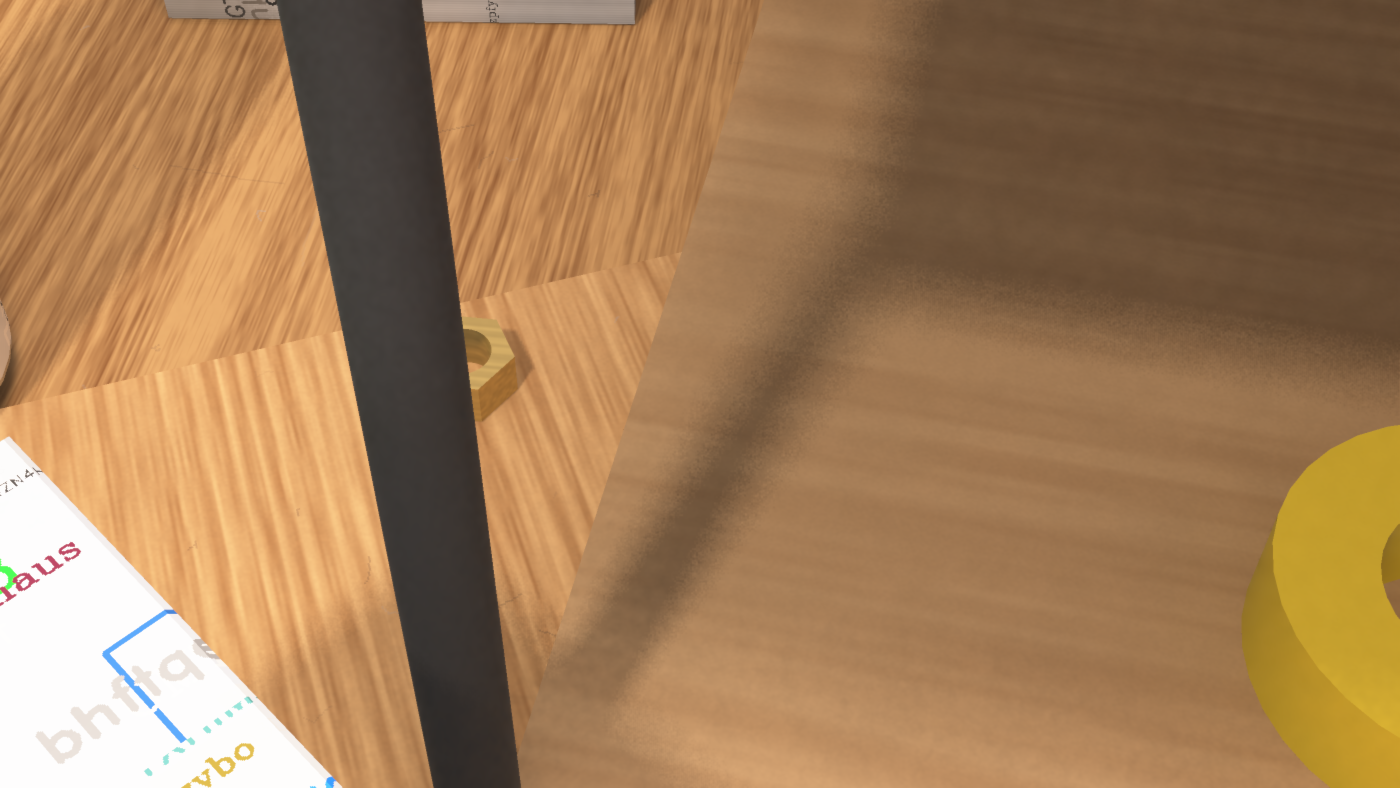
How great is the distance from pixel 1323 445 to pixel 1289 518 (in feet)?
0.128

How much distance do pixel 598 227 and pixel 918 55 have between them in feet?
0.250

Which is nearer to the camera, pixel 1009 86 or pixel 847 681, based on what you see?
pixel 847 681

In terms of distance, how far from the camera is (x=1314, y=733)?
0.831 ft

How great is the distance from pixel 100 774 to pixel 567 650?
0.123 m

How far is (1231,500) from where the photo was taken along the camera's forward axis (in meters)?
0.290

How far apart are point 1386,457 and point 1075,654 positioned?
5.5 centimetres

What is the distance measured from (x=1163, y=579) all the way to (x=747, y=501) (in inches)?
2.58

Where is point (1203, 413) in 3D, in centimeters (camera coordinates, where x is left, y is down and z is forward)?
(-8.4, 0.3, 30.2)

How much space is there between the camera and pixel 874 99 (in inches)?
13.95

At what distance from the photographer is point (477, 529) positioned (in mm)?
190

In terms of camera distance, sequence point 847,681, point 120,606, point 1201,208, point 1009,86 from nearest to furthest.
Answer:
point 120,606 → point 847,681 → point 1201,208 → point 1009,86

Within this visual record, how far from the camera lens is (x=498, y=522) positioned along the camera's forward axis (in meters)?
0.292

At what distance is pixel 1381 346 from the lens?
312 mm

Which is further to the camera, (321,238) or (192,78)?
(192,78)

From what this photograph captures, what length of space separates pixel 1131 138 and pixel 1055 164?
0.057 feet

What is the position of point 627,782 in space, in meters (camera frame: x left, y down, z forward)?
(0.010, 0.055, 0.255)

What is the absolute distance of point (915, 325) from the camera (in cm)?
31.4

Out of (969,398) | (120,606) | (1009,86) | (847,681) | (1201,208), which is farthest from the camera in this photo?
(1009,86)

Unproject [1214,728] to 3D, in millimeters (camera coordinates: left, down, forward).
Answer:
(-74, 48, 262)

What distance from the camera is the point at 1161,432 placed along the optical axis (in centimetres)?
29.9

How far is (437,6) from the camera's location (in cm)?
37.7
